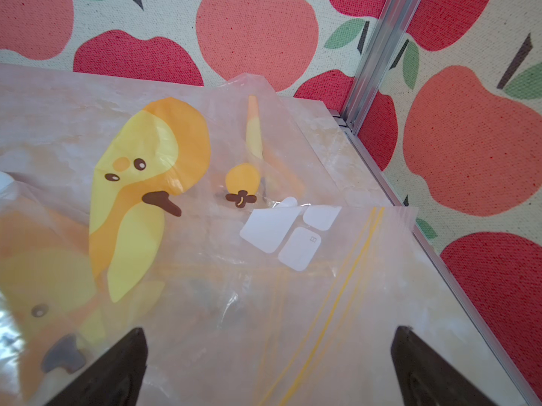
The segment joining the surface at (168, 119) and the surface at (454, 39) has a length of 0.361 metres.
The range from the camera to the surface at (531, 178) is 0.246 metres.
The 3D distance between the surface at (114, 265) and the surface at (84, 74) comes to 0.340 metres.
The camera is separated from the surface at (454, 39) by 0.317 metres.
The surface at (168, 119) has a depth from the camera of 0.172 metres.
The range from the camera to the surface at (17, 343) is 0.133 metres.
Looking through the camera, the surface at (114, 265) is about 0.125 metres away.
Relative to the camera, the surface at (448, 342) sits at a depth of 0.202 metres.
